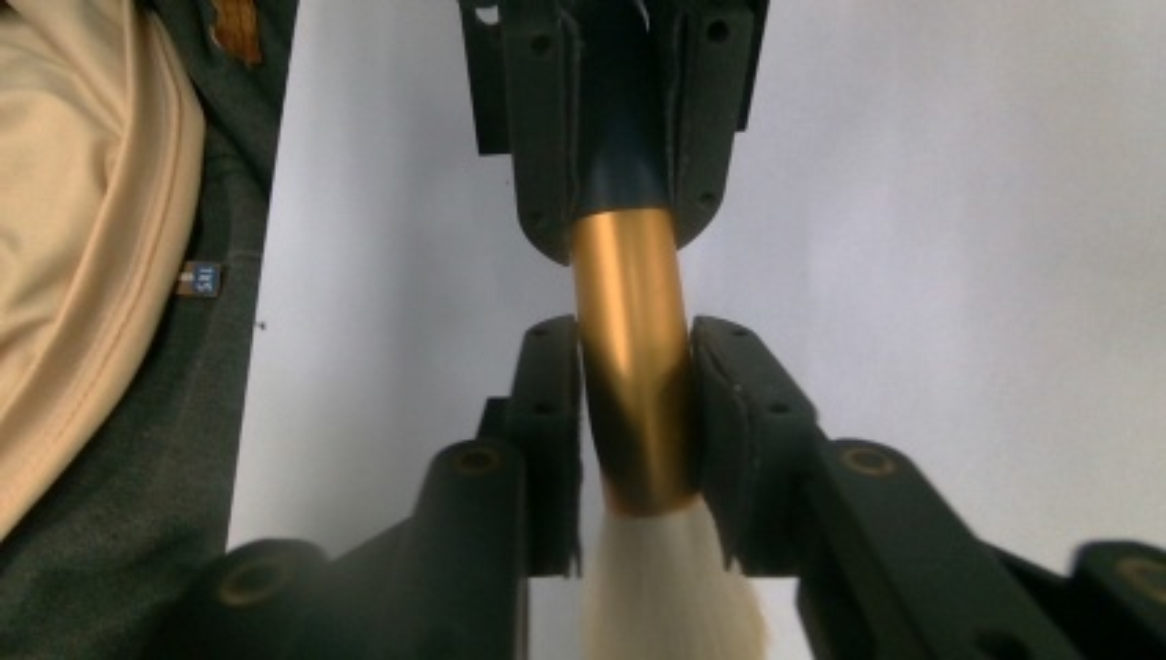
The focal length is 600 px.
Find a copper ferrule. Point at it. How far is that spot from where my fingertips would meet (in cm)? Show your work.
Where the fingertips would meet: pixel (629, 363), depth ≈ 11.2 cm
Copper ferrule: pixel (633, 325), depth ≈ 8.3 cm
Ahead = object depth − fingertip depth = 8.3 − 11.2 = -2.9 cm
Right of the fingertips ≈ -0.2 cm
Down from the fingertips ≈ -0.7 cm
Total distance = √(ahead² + right² + down²) = √((-2.9)² + (-0.2)² + (-0.7)²) = 3.0 cm
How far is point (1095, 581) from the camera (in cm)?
5.2
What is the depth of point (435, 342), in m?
0.154
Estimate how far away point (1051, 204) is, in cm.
14.3
